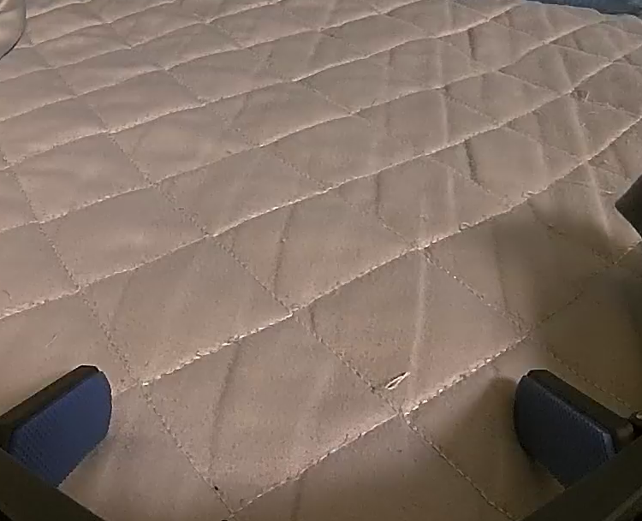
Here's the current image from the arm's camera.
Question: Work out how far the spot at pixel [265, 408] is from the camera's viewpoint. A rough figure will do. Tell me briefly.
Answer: The depth of the spot at pixel [265, 408] is 15 centimetres.

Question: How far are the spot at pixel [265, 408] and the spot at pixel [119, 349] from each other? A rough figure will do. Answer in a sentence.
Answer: The spot at pixel [265, 408] and the spot at pixel [119, 349] sit about 4 centimetres from each other.

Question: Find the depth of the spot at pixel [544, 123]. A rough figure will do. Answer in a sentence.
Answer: The spot at pixel [544, 123] lies at roughly 25 centimetres from the camera.

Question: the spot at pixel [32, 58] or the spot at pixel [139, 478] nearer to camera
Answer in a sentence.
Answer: In this photo, of the spot at pixel [32, 58] and the spot at pixel [139, 478], the one closer to the camera is the spot at pixel [139, 478].

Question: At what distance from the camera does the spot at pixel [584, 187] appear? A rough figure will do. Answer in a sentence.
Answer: The spot at pixel [584, 187] appears at a camera distance of 22 centimetres.

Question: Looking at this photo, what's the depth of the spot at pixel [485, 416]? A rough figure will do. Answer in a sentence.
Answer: The camera is separated from the spot at pixel [485, 416] by 14 centimetres.

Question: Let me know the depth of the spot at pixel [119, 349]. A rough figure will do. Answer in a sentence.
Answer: The distance between the lens and the spot at pixel [119, 349] is 16 centimetres.

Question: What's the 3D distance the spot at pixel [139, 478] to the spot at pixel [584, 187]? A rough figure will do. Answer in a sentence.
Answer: The distance from the spot at pixel [139, 478] to the spot at pixel [584, 187] is 18 centimetres.

